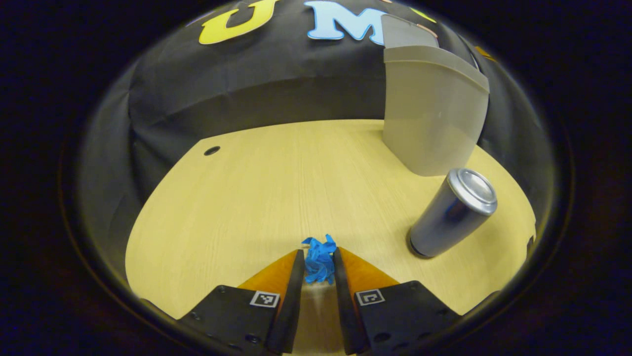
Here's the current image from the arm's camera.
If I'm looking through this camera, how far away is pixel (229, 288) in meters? The distance from the camera to pixel (229, 288) is 0.061 meters.
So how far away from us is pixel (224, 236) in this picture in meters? Pixel (224, 236) has a depth from the camera of 0.182 meters.
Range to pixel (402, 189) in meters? The distance from the camera to pixel (402, 189) is 0.237 meters.
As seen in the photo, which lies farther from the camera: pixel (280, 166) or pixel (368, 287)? Of pixel (280, 166) and pixel (368, 287), the camera is farther from pixel (280, 166).
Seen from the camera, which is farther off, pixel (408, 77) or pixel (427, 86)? Looking at pixel (408, 77) and pixel (427, 86), the one further back is pixel (408, 77).
